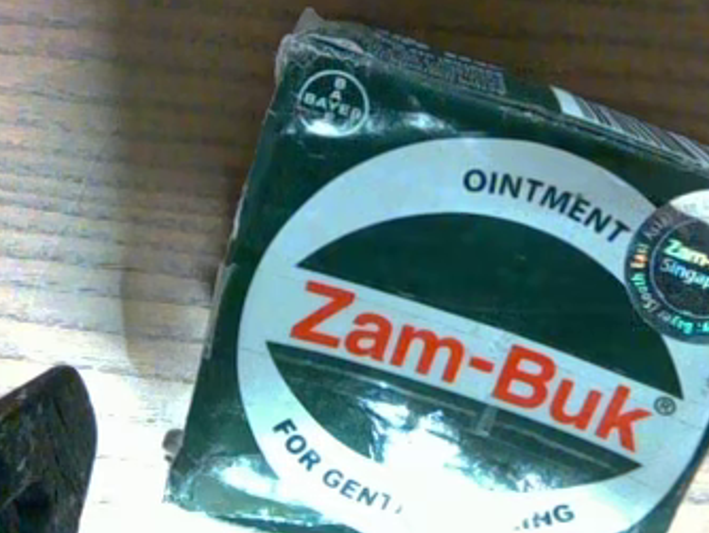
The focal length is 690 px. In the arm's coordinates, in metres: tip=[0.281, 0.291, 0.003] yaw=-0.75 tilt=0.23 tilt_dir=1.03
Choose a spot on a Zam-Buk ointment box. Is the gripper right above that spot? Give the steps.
Zam-Buk ointment box: pixel (489, 317)
Where the gripper would land: (419, 419)
Gap right in the picture ≈ 0.008 m
Gap up in the picture ≈ 0.017 m
Picture right, in the arm's axes = (cos(yaw), sin(yaw)) = (cos(-0.75), sin(-0.75)) = (0.732, -0.682)
Picture up, in the arm's axes = (-sin(yaw), cos(yaw)) = (0.682, 0.732)
Move = gap right × picture right + gap up × picture up = 0.008 × (0.732, -0.682) + 0.017 × (0.682, 0.732) = (0.017, 0.007) m
Goal = tip + move = (0.281, 0.291) + (0.017, 0.007) = (0.298, 0.298) m
Distance to move = √(0.017² + 0.007²) = 0.018 m
Lined up (within 0.02 m)? 0.018 < 0.02, so yes
